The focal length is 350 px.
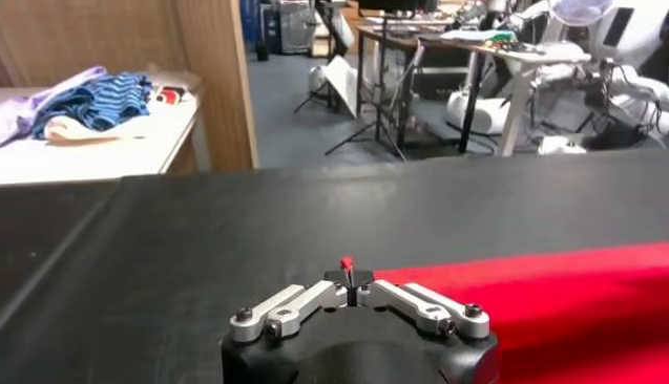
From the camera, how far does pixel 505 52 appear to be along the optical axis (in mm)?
1497

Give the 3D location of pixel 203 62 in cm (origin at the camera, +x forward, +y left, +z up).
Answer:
(102.4, 39.0, 38.5)

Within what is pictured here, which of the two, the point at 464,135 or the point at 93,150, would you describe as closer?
the point at 93,150

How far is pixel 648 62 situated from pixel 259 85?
11.731 feet

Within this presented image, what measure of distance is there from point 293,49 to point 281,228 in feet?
20.015

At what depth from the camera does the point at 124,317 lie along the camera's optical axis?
0.946 ft

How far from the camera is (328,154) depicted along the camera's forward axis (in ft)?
8.167

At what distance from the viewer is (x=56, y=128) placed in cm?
59.4

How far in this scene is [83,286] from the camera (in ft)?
1.043

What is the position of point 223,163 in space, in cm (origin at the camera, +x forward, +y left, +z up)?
(108.9, 35.1, 9.1)

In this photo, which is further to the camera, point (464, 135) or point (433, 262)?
point (464, 135)

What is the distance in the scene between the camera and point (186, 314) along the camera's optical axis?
29.3 cm

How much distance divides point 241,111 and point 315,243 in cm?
63.1

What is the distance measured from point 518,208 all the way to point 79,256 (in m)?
0.509

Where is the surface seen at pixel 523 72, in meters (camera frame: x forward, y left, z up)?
(1.460, -0.806, 0.507)

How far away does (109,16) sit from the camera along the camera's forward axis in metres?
1.045

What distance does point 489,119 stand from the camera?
2.667 metres

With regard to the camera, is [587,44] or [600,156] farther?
[587,44]

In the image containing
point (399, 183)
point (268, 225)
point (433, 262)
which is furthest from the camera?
point (399, 183)

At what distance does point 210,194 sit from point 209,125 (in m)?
0.693

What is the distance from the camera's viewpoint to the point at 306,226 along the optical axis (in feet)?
1.329

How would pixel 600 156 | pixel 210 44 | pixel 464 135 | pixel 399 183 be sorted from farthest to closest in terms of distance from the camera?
pixel 464 135 > pixel 210 44 > pixel 600 156 > pixel 399 183

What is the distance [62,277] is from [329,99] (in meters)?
3.261
